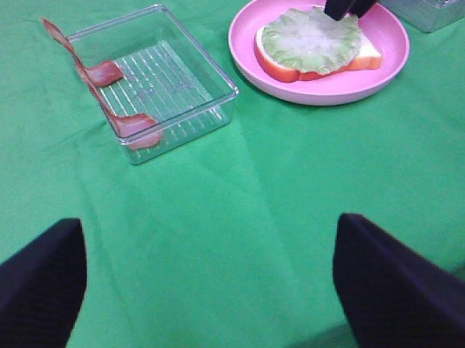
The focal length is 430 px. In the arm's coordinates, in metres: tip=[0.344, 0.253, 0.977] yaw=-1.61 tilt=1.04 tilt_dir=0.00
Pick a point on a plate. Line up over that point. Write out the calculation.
Plate: pixel (350, 86)
Going straight down, the gripper lands: below the picture
Gap right in the picture ≈ 0.154 m
Gap up in the picture ≈ 0.301 m
Picture right, in the arm's axes = (cos(yaw), sin(yaw)) = (cos(-1.61), sin(-1.61)) = (-0.039, -0.999)
Picture up, in the arm's axes = (-sin(yaw), cos(yaw)) = (0.999, -0.039)
Move = gap right × picture right + gap up × picture up = 0.154 × (-0.039, -0.999) + 0.301 × (0.999, -0.039) = (0.295, -0.166) m
Goal = tip + move = (0.344, 0.253) + (0.295, -0.166) = (0.639, 0.087) m
Length of the move = √(0.295² + (-0.166)²) = 0.338 m
Already lined up (within 0.02 m)? 0.338 ≥ 0.02, so no
